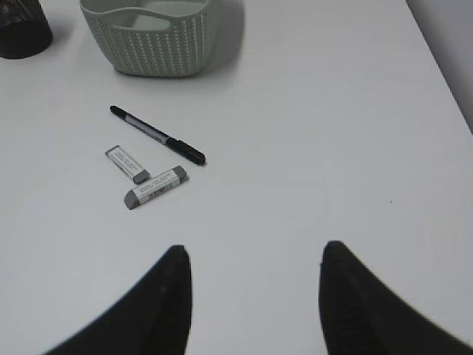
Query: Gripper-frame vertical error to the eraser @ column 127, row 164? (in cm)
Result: down by 8.3 centimetres
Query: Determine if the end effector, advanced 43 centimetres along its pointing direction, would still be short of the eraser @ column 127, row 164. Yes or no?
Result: no
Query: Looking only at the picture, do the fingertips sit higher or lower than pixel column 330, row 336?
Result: higher
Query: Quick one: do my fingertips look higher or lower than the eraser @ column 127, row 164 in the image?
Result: lower
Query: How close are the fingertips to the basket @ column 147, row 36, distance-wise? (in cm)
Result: 41.4 centimetres
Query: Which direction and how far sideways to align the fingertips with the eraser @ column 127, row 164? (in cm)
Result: left by 12.8 centimetres
